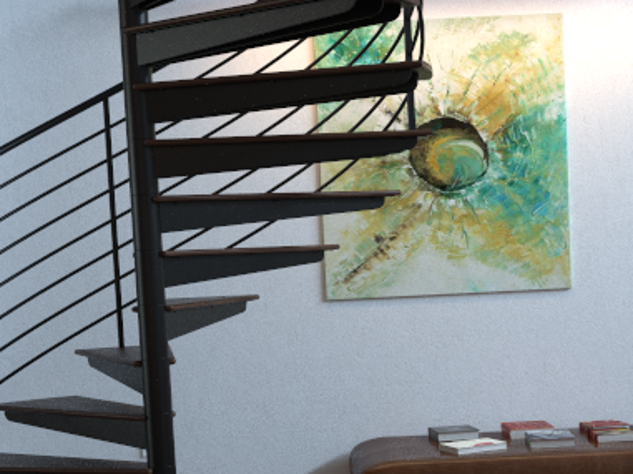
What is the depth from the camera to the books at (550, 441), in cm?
602.7
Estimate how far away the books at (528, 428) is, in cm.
636.1
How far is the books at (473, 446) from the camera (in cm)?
597.4
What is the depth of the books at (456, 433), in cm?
637.6
